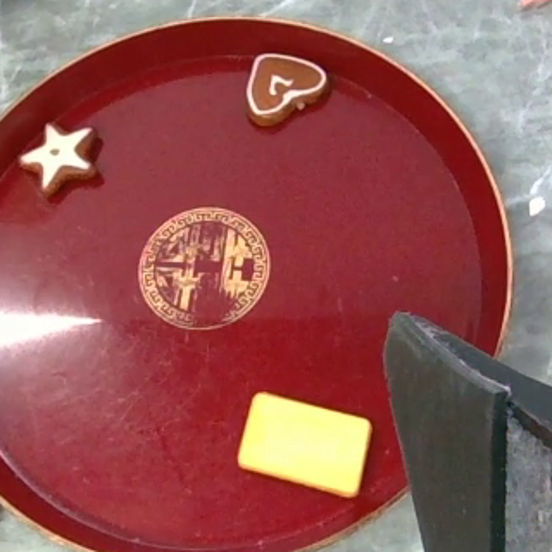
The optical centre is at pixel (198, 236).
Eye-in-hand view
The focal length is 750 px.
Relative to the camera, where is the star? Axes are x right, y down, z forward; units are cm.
-8.3, -4.3, 43.3

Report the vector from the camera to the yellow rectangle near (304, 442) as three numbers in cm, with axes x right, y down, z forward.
4.8, 9.4, 34.1

